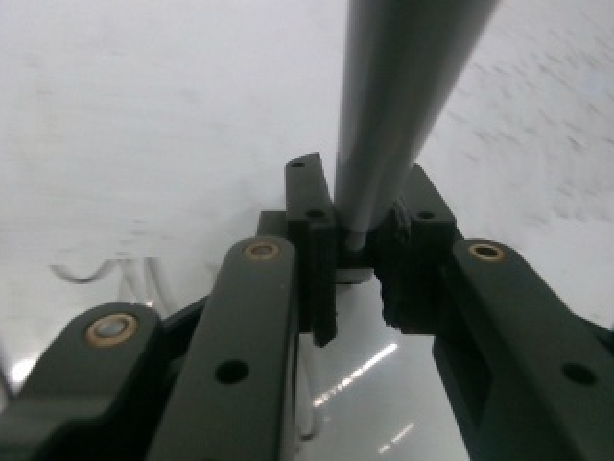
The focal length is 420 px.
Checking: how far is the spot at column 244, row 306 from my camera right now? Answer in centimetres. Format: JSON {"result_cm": 6.5}
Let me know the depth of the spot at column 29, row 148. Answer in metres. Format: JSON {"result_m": 0.099}
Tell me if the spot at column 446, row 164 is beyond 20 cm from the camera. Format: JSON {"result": false}
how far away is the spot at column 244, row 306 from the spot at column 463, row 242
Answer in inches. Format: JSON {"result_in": 1.8}
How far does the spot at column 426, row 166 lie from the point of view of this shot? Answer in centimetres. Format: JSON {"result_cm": 14.1}
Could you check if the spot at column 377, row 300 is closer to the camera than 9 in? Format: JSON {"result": true}
